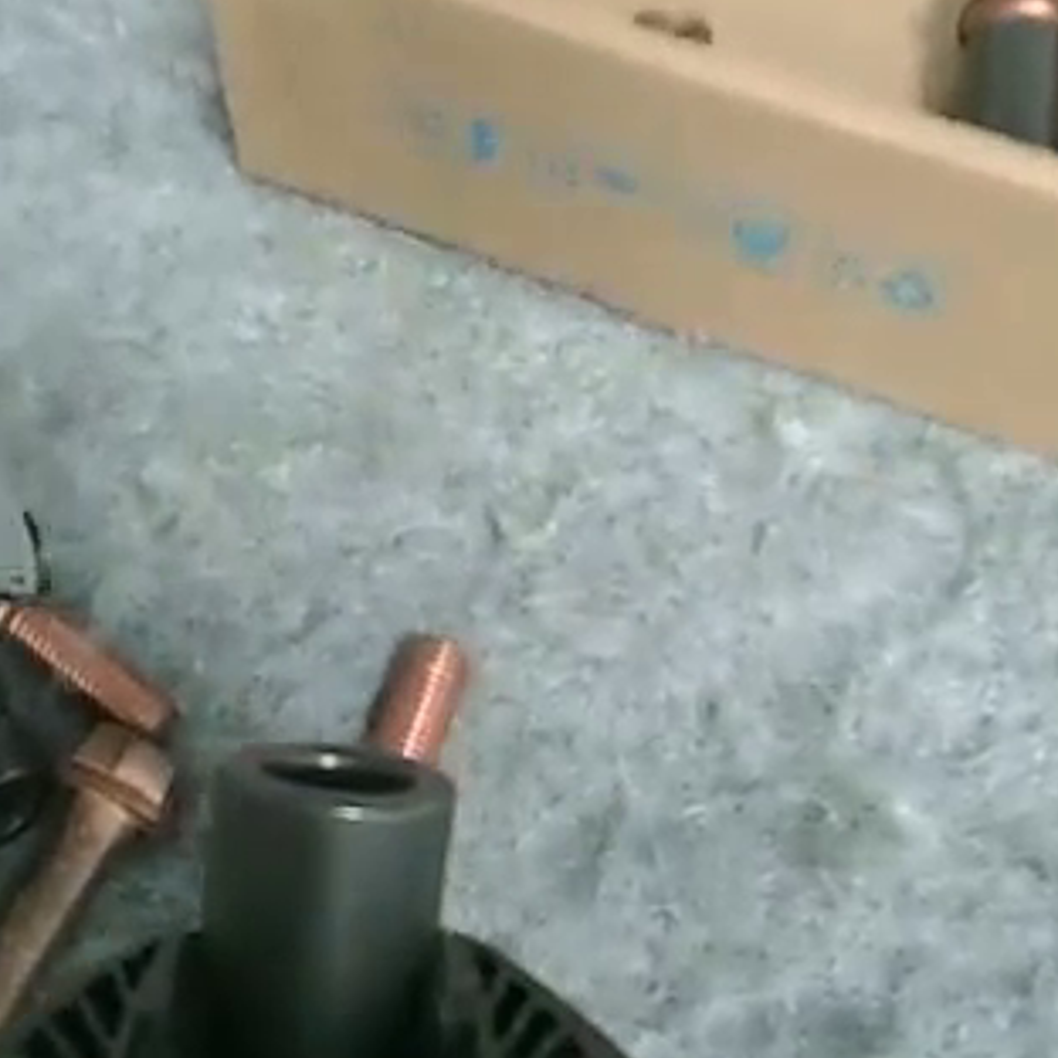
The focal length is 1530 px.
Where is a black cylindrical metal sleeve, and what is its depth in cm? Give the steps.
Pixel: (306, 974)
Edge pixels: (178, 971), (429, 1009)
Apparent size = √((429 − 178)² + (1009 − 971)²) = 254 px
Physical size ≈ 2.0 cm
Depth = focal length × physical size / apparent size = 1530 × 2.0 / 254 = 12.0 cm
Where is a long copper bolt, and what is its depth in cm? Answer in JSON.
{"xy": [428, 673], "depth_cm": 21.6}
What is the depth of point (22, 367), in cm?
24.9
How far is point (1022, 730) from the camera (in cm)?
21.3
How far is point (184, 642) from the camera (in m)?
0.23
